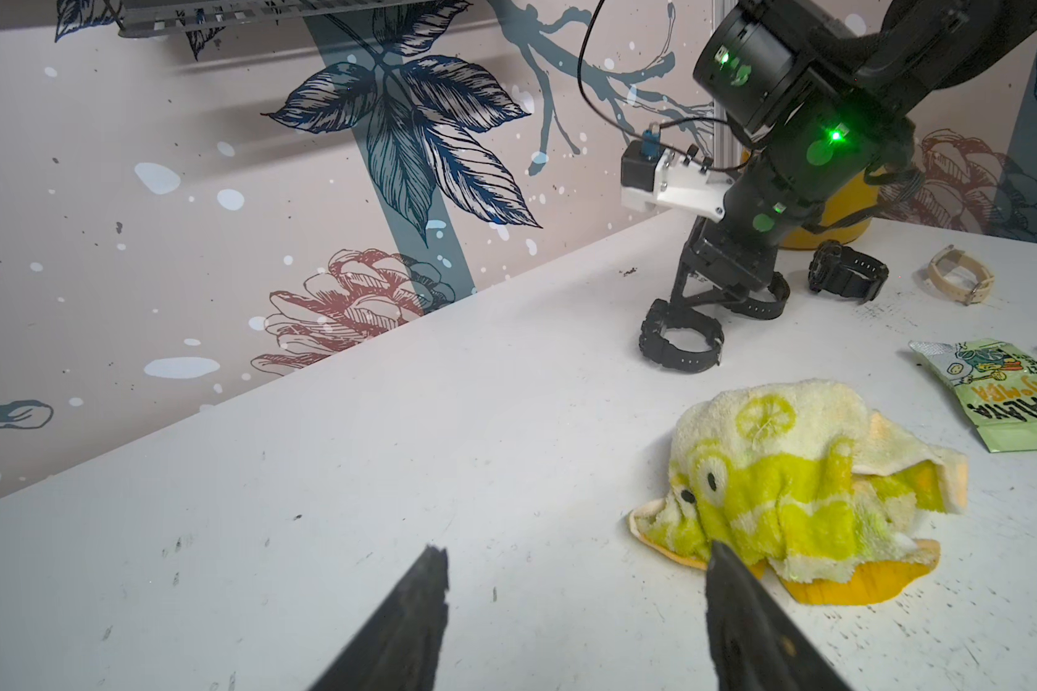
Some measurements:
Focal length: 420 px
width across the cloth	10 centimetres
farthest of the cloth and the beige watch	The beige watch
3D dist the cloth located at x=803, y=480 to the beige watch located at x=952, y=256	40 centimetres
